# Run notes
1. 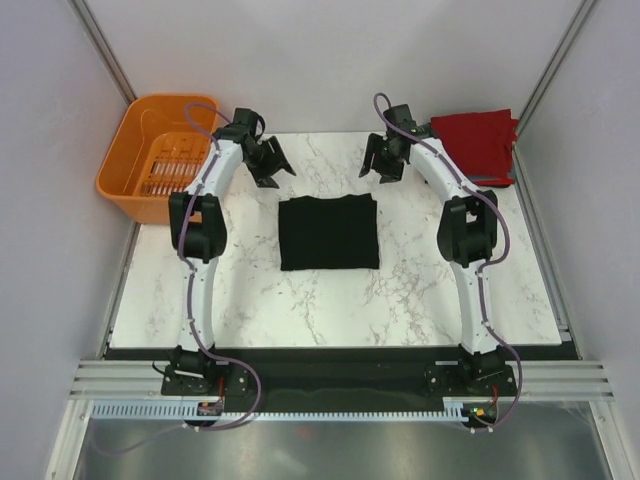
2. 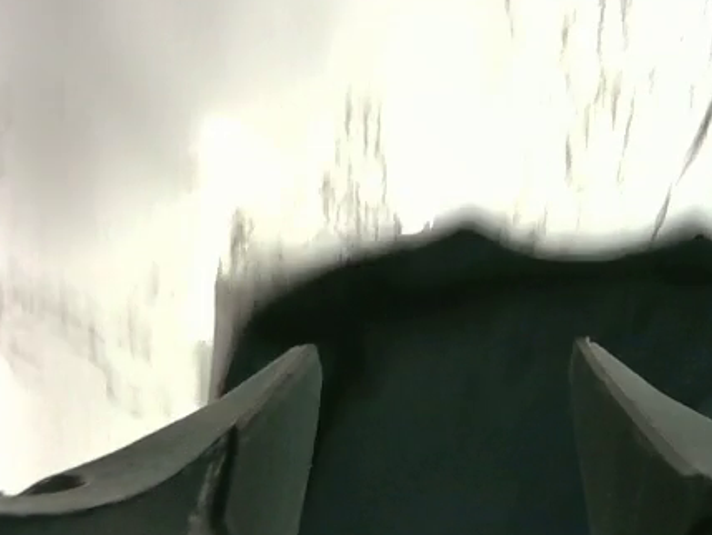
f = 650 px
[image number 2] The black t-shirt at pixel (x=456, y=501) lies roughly 16 cm from the fingertips.
